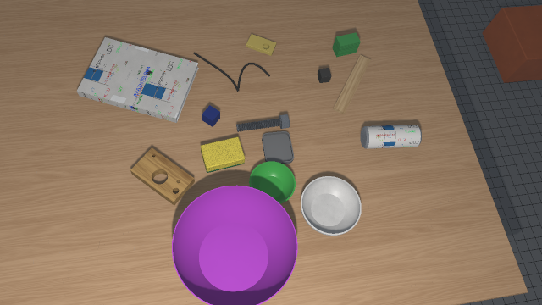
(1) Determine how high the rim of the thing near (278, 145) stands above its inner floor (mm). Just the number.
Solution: 8
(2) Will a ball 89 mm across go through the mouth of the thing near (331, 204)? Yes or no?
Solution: Yes.
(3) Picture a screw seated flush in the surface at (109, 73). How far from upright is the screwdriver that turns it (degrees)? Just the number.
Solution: 0
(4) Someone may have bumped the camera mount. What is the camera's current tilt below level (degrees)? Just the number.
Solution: 64
